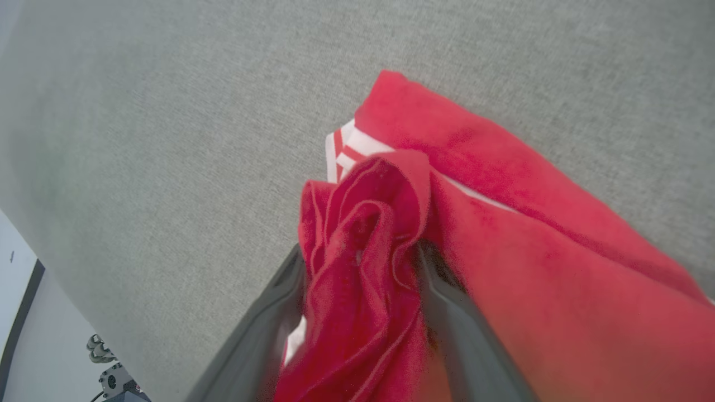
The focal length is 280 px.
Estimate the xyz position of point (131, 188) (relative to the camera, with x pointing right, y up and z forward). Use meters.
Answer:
(-0.152, 0.007, 0.183)

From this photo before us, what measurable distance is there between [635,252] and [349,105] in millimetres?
129

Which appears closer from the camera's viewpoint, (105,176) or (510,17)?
(510,17)

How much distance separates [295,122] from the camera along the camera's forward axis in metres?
0.15

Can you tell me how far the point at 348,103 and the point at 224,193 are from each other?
0.09 meters

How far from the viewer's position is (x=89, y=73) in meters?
0.21

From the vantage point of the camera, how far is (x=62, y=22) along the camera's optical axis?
25.3cm

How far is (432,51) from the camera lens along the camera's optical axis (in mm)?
131

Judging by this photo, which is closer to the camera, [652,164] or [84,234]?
[652,164]

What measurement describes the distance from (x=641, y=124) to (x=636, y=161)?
0.051 ft

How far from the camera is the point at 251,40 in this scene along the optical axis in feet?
0.54

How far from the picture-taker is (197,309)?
6.26 inches

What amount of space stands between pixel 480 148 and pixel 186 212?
0.16 m

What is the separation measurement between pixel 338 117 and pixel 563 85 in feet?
0.33

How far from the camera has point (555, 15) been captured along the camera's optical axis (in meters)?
0.12

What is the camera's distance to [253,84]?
15.8 cm

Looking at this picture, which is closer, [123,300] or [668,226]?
[668,226]

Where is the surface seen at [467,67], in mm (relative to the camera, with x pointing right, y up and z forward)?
(50, 60, 126)

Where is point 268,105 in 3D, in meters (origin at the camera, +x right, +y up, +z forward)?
(-0.049, 0.051, 0.153)

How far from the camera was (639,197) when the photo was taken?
0.10m

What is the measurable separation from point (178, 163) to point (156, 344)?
0.389ft
